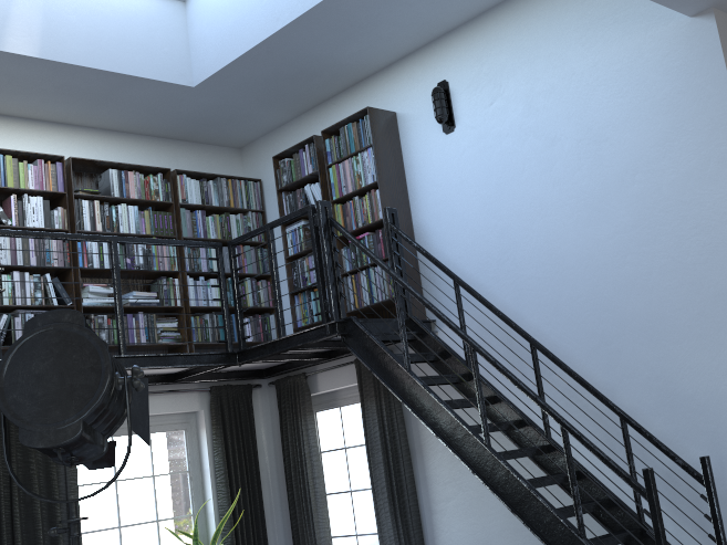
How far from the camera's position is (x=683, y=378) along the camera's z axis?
5570mm

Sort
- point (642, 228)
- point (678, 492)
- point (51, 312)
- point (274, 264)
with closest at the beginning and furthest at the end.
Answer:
point (51, 312) → point (678, 492) → point (642, 228) → point (274, 264)

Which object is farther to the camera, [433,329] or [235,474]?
[235,474]

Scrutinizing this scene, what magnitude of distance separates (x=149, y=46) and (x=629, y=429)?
14.2 feet

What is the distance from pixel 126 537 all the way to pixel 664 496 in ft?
13.6

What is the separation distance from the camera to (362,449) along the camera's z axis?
782 centimetres

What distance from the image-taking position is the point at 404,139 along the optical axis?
7352 mm

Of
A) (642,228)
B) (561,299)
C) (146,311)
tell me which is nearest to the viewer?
(642,228)

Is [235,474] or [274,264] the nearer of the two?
[274,264]

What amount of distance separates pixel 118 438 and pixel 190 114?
262 centimetres

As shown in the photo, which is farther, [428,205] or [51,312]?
[428,205]

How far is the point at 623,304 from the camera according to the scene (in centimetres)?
588

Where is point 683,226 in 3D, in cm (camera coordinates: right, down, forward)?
(186, -27, 560)

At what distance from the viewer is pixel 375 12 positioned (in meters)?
6.59

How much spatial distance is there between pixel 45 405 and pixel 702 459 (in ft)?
12.2

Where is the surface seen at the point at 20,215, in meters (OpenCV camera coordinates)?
(-2.44, -0.41, 7.13)

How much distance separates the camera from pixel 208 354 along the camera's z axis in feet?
23.2

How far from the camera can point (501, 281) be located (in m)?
6.61

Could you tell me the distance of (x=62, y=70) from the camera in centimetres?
687

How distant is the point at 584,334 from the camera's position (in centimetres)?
609

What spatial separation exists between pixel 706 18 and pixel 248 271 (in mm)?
4334

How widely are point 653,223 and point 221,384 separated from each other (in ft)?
13.1

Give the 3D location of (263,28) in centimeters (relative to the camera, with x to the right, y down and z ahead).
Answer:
(-69, -169, 680)
